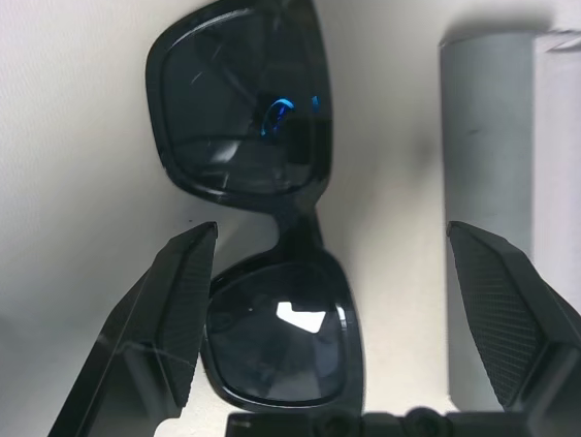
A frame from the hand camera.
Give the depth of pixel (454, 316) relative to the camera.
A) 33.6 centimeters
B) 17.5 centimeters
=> B
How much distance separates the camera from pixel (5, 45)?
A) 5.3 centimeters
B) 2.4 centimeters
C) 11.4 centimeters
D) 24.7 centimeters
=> C
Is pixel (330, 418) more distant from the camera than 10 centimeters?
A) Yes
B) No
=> B
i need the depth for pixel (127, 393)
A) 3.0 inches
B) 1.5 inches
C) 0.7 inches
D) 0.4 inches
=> A
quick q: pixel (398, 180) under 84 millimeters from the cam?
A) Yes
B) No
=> B
